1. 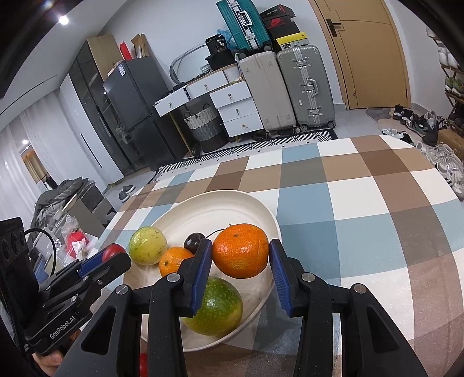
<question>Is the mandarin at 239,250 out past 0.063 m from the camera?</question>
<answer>Yes</answer>
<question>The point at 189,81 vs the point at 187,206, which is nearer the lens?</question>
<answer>point at 187,206</answer>
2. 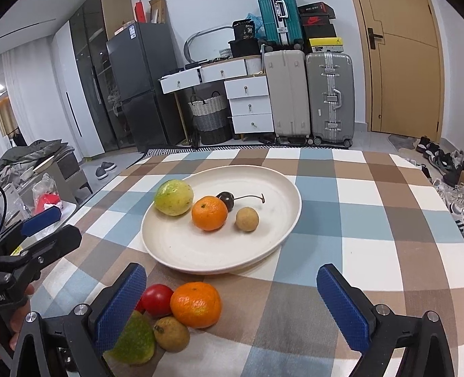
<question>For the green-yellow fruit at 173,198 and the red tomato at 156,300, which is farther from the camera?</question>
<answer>green-yellow fruit</answer>
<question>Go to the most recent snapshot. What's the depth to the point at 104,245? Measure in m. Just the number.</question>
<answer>0.261</answer>
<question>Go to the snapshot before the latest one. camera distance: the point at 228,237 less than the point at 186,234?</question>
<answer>Yes</answer>
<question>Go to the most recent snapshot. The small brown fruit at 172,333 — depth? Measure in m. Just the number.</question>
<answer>0.120</answer>
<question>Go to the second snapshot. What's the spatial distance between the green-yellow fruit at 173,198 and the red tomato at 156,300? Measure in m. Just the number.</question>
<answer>0.136</answer>
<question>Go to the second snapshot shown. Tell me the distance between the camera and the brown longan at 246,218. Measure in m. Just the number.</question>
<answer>0.222</answer>
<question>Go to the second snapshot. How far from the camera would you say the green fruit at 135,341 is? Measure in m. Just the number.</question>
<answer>0.106</answer>
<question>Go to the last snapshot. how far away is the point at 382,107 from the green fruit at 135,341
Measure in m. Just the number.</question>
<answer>2.291</answer>
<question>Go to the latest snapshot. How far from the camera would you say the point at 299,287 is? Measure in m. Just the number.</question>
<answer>0.162</answer>
